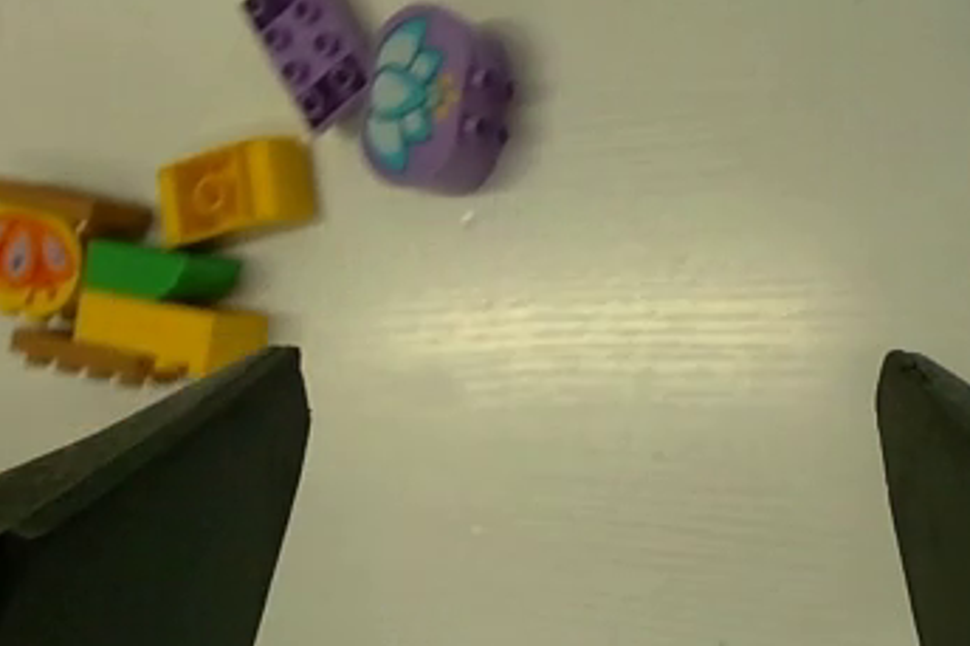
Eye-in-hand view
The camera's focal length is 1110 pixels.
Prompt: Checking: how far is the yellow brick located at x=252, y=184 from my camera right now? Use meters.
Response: around 0.407 m

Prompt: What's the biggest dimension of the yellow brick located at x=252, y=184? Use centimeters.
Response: around 5.8 cm

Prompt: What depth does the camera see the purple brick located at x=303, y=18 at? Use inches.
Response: around 15.8 in

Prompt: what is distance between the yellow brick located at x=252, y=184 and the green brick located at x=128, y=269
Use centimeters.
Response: around 5.6 cm

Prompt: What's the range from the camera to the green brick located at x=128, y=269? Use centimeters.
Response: around 40.9 cm

